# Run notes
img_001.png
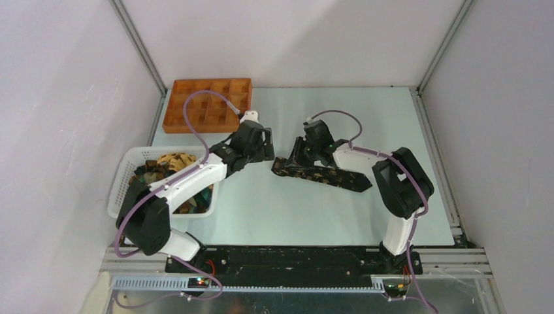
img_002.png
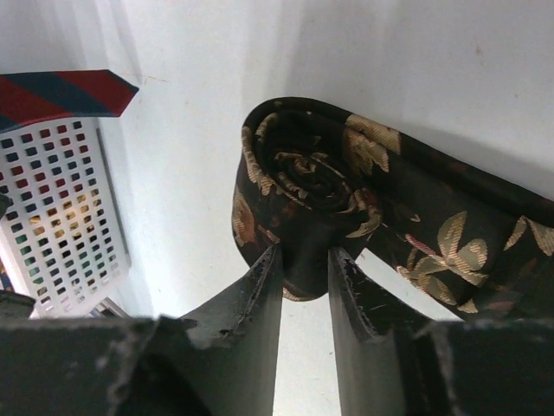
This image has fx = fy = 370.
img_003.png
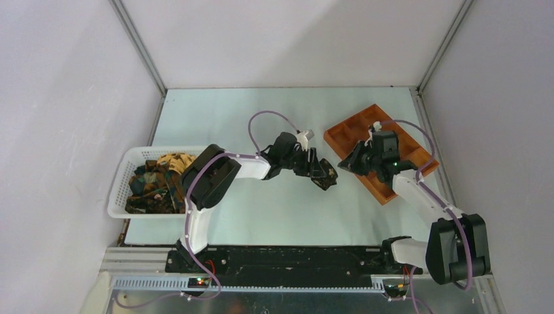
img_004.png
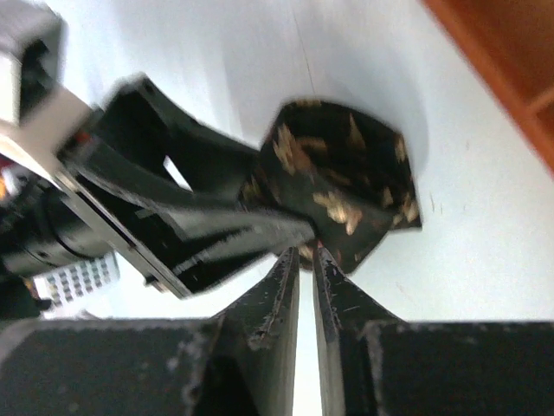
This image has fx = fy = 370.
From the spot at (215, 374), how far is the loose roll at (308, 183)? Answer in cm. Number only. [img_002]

10.2

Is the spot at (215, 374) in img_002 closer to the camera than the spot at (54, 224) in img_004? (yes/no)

yes

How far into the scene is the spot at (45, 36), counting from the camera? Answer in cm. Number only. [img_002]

35.7

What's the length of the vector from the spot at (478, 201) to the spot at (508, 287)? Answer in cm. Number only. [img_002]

3.2

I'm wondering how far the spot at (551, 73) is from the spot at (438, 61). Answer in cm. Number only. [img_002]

3.7

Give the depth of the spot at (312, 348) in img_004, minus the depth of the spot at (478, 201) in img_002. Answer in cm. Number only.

17.9

